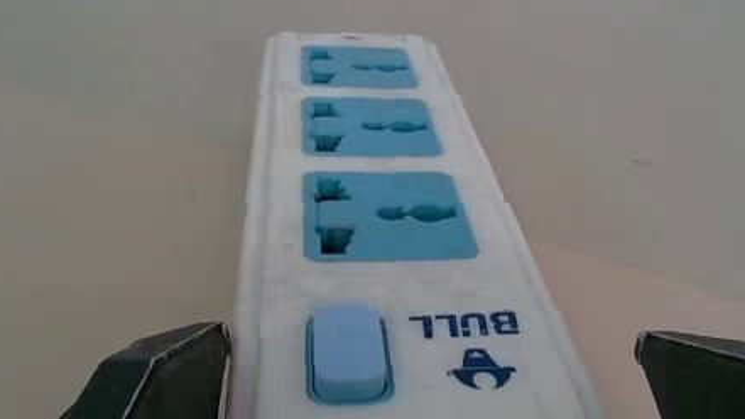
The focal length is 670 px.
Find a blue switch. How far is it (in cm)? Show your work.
Location: (348, 360)
Edges: (305, 358), (388, 349)
Apparent size = √((388 − 305)² + (358 − 349)²) = 83 px
Real size ≈ 1.3 cm
Depth = focal length × real size ÷ apparent size = 670 × 1.3 ÷ 83 = 10.5 cm
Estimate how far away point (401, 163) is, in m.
0.157
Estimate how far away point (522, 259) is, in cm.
12.8
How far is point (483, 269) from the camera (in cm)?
12.4
